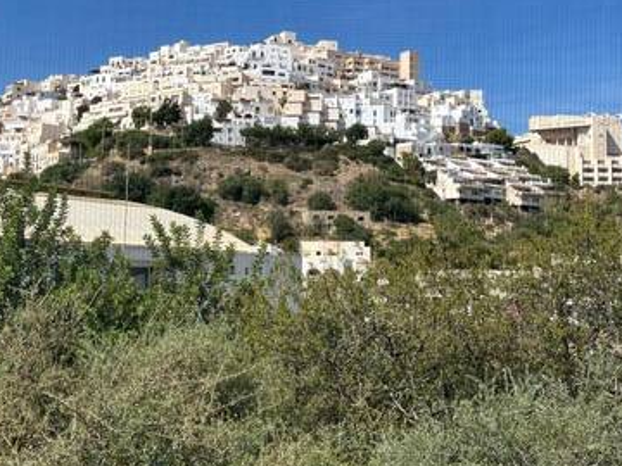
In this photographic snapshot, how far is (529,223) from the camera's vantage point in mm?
9075

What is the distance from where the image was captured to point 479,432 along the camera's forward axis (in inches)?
161

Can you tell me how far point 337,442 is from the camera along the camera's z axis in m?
6.23

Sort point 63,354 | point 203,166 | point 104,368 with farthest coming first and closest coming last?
1. point 203,166
2. point 63,354
3. point 104,368

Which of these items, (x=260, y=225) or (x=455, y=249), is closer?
(x=455, y=249)

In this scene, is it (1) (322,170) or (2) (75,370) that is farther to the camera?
(1) (322,170)

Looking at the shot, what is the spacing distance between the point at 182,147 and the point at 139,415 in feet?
252

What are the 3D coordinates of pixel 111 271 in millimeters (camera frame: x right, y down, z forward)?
(-2543, 490, 10358)

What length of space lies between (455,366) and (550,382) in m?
1.67

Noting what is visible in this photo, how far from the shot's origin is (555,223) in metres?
8.03

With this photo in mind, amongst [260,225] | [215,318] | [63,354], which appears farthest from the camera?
[260,225]

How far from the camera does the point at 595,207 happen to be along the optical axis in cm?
791

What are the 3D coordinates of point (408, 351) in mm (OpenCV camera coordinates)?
(834, 1007, 7006)

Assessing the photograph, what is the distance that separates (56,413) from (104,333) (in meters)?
2.68

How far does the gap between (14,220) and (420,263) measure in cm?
510

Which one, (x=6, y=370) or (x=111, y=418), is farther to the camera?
(x=6, y=370)

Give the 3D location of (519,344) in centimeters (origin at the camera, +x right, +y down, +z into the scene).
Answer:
(178, 95, 699)

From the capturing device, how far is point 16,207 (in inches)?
394

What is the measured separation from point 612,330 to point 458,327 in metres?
1.31

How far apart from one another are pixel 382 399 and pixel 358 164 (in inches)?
2886

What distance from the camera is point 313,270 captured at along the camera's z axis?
8.44 metres

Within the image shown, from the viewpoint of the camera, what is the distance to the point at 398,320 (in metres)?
7.07

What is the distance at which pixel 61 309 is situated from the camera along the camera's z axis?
7071 millimetres
